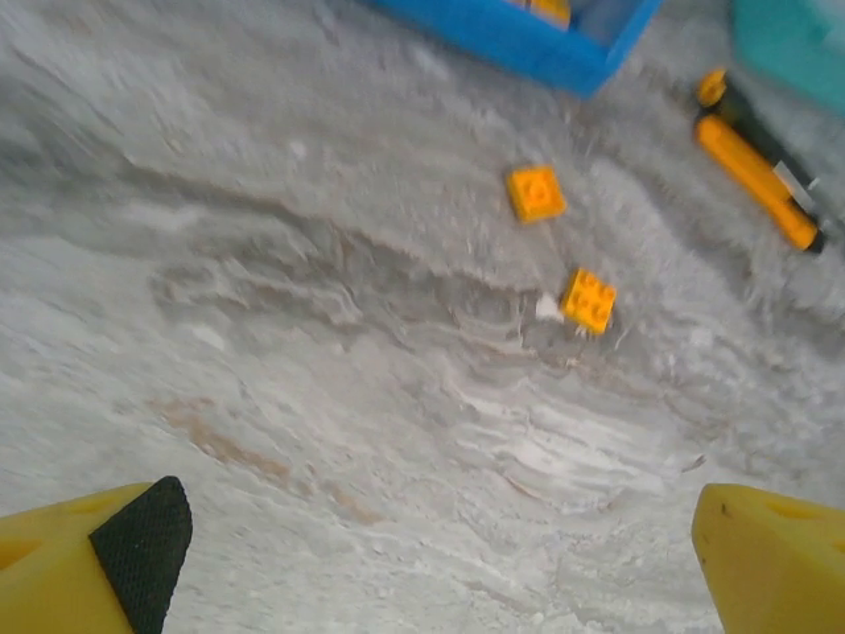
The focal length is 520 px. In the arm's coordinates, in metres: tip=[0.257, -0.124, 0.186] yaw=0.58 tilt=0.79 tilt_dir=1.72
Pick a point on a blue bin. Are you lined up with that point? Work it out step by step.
Blue bin: pixel (576, 58)
Where the gripper would land if lowered vertically: (296, 477)
Offset right in the image ≈ 0.146 m
Offset up in the image ≈ 0.247 m
Image right, in the arm's axes = (cos(yaw), sin(yaw)) = (cos(0.58), sin(0.58)) = (0.836, 0.548)
Image up, in the arm's axes = (-sin(yaw), cos(yaw)) = (-0.548, 0.836)
Move = offset right × image right + offset up × image up = 0.146 × (0.836, 0.548) + 0.247 × (-0.548, 0.836) = (-0.013, 0.286) m
Goal = tip + move = (0.257, -0.124) + (-0.013, 0.286) = (0.244, 0.162) m
Distance to move = √((-0.013)² + 0.286²) = 0.286 m
Lined up (within 0.02 m)? 0.286 ≥ 0.02, so no
